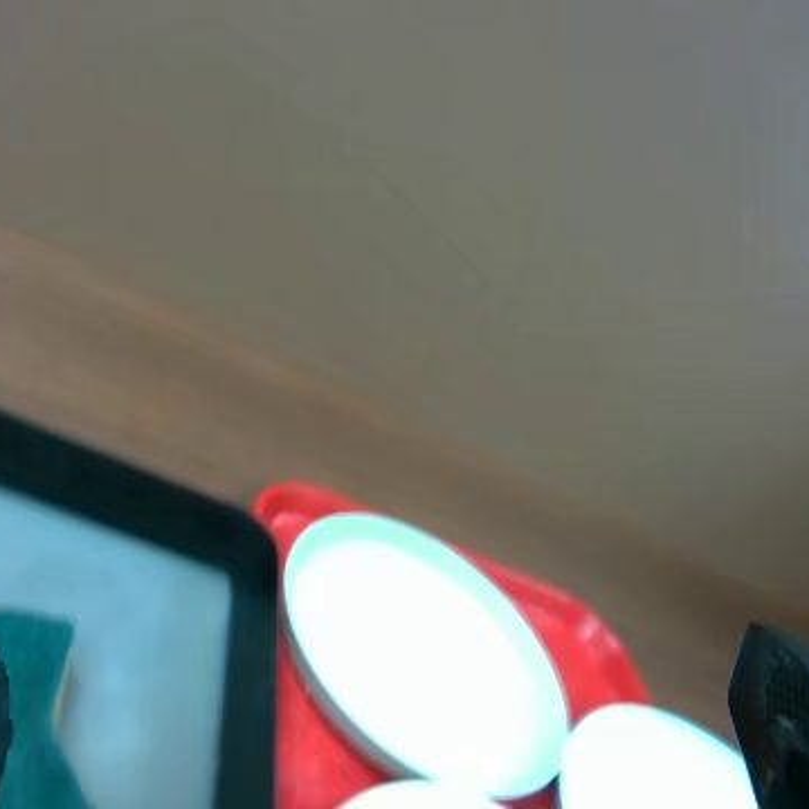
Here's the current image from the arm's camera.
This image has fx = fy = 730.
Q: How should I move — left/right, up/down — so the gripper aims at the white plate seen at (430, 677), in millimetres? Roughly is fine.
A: 34 millimeters to the right / 246 millimeters down
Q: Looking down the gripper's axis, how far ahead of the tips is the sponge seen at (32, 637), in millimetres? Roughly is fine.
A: 131 millimeters
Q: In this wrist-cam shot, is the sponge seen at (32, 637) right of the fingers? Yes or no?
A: no
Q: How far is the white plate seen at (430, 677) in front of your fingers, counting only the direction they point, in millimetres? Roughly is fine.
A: 231 millimeters
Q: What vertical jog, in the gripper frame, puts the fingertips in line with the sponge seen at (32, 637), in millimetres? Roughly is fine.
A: 121 millimeters down
